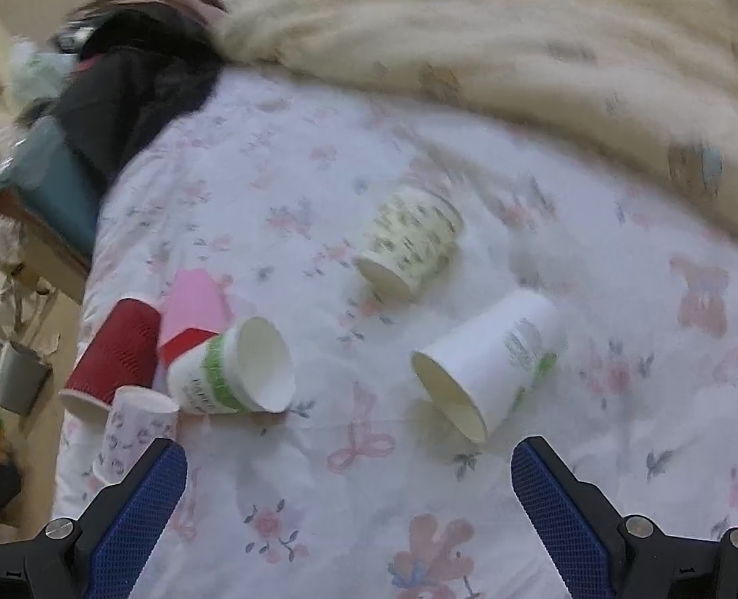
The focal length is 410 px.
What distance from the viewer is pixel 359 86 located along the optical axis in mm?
535

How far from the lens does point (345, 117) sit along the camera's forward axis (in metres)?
0.51

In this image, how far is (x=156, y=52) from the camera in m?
0.86

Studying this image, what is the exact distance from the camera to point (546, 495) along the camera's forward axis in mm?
88

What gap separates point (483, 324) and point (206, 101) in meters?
0.75

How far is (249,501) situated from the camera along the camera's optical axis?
274mm

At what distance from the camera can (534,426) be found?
0.24m

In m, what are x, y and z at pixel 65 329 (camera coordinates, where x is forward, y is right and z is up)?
(1.363, -1.240, -0.103)

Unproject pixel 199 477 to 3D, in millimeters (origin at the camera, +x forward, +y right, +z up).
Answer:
(295, -138, -144)

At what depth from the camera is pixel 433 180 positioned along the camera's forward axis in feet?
1.29

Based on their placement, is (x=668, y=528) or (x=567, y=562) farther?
(x=668, y=528)

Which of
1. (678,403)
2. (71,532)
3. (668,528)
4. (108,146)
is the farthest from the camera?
(108,146)

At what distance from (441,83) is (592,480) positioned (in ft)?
1.36

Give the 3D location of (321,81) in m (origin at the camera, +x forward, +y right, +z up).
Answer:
(0.596, -0.072, 0.351)

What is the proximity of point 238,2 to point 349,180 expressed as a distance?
0.87 meters

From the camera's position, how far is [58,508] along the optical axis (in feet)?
0.96

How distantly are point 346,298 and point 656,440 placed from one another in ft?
0.86

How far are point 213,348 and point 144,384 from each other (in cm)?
12.4

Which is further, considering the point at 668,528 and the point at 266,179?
the point at 266,179

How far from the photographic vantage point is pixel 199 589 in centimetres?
23.5

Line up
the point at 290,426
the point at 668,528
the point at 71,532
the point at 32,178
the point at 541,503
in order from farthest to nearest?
1. the point at 32,178
2. the point at 290,426
3. the point at 668,528
4. the point at 541,503
5. the point at 71,532

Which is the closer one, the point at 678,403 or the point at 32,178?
the point at 678,403

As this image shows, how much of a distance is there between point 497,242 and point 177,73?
3.304 feet
